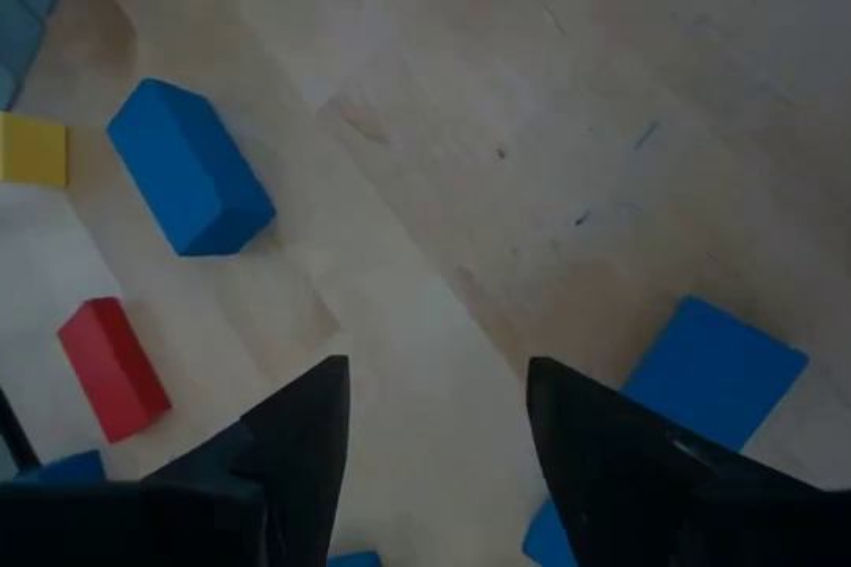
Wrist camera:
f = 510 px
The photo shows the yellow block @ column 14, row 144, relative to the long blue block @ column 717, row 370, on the left.
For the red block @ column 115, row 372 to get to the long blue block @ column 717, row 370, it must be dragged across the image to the right.
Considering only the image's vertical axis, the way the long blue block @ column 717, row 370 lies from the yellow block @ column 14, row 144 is down.
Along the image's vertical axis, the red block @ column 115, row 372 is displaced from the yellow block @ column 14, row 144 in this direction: down.
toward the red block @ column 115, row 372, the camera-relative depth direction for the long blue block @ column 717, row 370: farther
